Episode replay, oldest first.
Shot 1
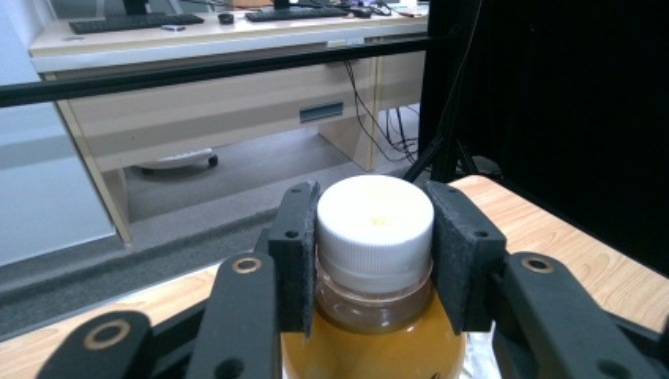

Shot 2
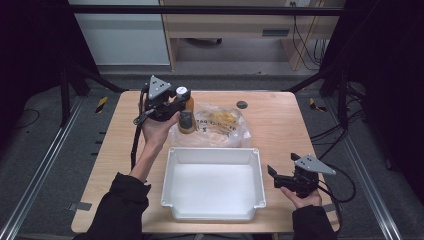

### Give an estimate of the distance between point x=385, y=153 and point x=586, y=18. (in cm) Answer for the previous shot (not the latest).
roughly 99.0 cm

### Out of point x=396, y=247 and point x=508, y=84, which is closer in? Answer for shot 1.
point x=396, y=247

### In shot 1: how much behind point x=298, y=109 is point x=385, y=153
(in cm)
roughly 38.0 cm

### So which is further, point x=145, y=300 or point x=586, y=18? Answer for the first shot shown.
point x=586, y=18

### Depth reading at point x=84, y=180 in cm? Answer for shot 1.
roughly 118.2 cm

